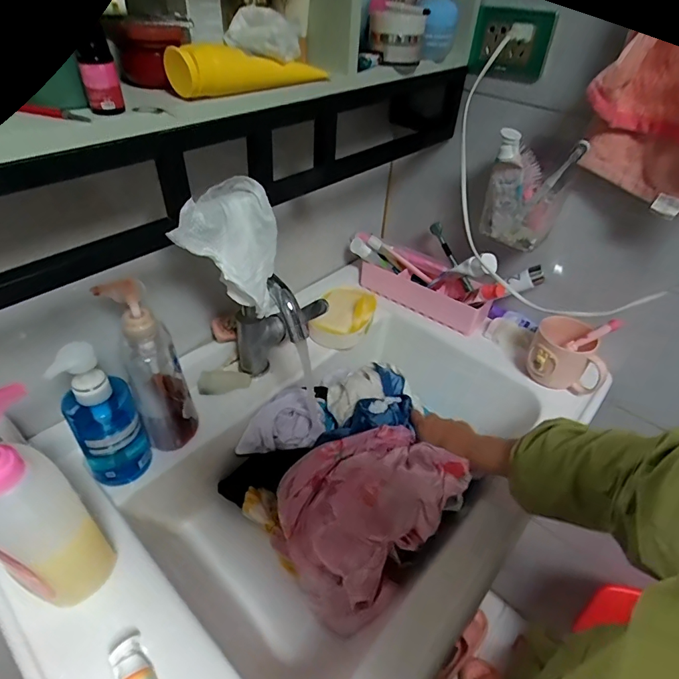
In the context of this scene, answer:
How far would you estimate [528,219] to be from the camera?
620mm

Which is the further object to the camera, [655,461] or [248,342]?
[248,342]

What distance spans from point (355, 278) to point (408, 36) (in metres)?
0.429

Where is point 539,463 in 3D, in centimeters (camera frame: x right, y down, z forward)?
(20.2, 12.5, 44.6)

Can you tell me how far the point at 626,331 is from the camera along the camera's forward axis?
0.642m

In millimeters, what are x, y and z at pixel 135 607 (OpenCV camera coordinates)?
(-202, 265, 437)

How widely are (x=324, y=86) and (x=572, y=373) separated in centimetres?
51.3

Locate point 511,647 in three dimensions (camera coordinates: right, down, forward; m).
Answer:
(0.432, 0.774, 1.109)

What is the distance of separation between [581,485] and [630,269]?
0.344m

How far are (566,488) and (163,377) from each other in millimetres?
470

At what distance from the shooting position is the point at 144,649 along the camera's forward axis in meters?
0.410

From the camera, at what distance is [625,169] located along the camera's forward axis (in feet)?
1.750

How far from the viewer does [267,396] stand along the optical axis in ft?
2.185

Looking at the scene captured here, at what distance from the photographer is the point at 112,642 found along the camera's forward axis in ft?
1.354

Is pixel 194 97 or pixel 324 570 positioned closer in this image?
pixel 194 97

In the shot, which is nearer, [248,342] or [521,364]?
[248,342]

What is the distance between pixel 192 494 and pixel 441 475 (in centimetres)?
35.0

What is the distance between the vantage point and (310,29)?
472mm

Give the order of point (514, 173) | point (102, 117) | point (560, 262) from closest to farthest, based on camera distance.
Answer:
point (102, 117) → point (514, 173) → point (560, 262)

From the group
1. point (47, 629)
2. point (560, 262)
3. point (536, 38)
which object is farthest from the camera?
point (560, 262)

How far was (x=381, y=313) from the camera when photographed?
0.830 m

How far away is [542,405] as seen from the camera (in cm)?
67.8

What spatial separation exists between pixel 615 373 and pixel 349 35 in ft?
2.054
